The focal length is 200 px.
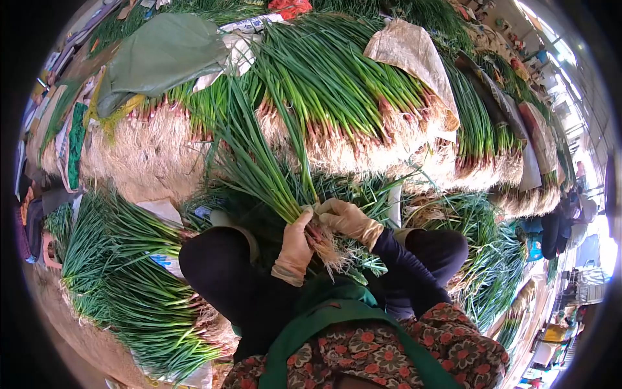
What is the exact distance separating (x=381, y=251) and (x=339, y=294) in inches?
5.58

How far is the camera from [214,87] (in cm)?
46.9

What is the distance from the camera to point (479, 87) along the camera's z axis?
0.637m

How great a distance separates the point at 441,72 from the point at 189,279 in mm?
966

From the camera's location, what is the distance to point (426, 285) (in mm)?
329

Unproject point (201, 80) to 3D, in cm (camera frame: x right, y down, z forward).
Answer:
(-34.8, -34.2, 44.6)

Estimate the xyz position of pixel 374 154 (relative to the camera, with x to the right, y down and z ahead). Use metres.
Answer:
(0.156, -0.113, 0.529)

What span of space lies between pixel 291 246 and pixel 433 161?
1.800 ft

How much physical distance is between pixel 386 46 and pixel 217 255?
717 millimetres

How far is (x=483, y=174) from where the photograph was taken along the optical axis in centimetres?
60.4

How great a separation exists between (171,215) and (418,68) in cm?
102.3

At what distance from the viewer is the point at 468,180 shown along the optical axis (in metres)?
0.639

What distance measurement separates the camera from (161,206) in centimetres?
59.8

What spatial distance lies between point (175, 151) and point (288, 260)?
0.434 metres

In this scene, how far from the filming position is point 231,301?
13.65 inches

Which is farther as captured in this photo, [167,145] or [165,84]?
[167,145]

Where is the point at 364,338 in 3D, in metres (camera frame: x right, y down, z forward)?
(0.067, 0.206, 0.226)

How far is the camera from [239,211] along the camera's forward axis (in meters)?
0.626

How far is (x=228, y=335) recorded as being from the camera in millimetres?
505
